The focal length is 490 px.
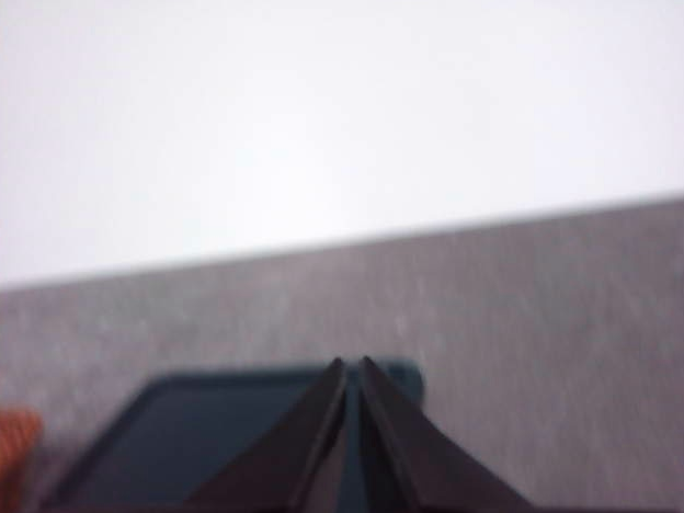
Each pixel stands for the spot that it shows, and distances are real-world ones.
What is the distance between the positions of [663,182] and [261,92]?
559 millimetres

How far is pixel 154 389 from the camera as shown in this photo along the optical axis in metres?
0.46

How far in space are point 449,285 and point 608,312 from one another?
16.5cm

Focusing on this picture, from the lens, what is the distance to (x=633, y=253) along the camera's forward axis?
1.764 feet

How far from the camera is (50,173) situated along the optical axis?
2.652ft

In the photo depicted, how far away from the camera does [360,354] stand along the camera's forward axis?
0.46 m

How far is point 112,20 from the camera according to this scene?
0.69 m

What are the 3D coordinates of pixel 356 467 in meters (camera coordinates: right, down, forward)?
(0.010, 0.139, 0.328)

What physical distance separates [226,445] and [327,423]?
12.14 inches

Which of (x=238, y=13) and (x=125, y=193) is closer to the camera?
(x=238, y=13)

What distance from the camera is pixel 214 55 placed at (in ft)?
2.26

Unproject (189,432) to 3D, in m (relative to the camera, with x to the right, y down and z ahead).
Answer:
(-0.119, 0.137, 0.392)

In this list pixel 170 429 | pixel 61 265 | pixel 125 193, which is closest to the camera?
pixel 170 429

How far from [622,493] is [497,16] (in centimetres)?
54.4

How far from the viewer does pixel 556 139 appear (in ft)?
2.16

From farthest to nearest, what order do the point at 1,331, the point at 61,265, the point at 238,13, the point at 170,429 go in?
1. the point at 61,265
2. the point at 1,331
3. the point at 238,13
4. the point at 170,429

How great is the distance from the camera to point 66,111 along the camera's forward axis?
0.76 meters

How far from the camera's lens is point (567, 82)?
62.7cm

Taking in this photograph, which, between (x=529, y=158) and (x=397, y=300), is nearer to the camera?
(x=397, y=300)

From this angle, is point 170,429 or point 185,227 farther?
point 185,227

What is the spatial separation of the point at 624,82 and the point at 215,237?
2.027ft

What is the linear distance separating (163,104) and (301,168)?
0.22 meters

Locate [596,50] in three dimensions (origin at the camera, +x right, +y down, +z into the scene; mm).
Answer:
(314, -253, 607)
